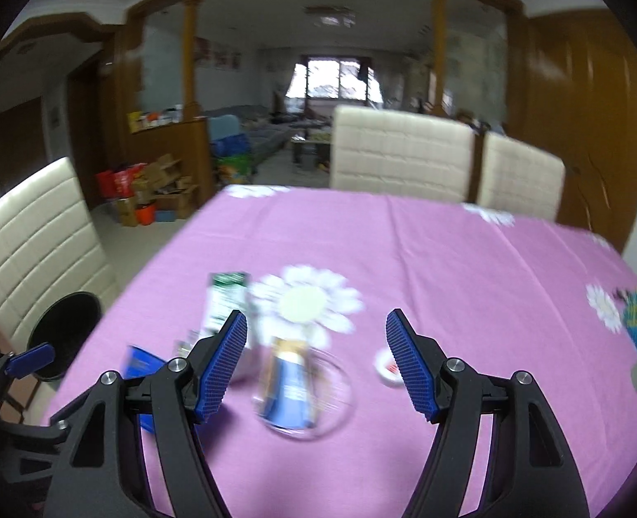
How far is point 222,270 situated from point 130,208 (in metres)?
2.298

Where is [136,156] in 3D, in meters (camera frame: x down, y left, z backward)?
(-1.007, 1.803, -1.896)

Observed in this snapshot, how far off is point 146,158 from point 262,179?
137.1cm

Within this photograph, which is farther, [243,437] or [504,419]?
[243,437]

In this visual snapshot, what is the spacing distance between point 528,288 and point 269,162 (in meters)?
3.614

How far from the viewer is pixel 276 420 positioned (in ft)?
0.568

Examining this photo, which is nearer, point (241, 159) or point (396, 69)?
point (241, 159)

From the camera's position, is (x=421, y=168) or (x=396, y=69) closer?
(x=421, y=168)

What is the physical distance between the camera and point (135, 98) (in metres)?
1.645

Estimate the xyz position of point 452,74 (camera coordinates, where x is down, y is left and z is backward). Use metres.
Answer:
(-1.725, -1.274, -1.682)

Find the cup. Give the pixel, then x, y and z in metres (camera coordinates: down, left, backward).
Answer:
(142, 362), at (0.070, 0.118, -0.131)

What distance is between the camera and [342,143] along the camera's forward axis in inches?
24.17

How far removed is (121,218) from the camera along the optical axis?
195.3cm

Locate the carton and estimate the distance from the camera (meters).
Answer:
(224, 298), 0.221 meters

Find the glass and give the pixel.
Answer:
(300, 389)

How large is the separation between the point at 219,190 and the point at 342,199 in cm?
229.6

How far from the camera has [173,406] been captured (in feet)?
0.174

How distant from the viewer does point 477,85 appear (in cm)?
165.7

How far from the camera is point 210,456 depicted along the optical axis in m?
0.144

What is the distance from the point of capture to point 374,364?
0.227 meters
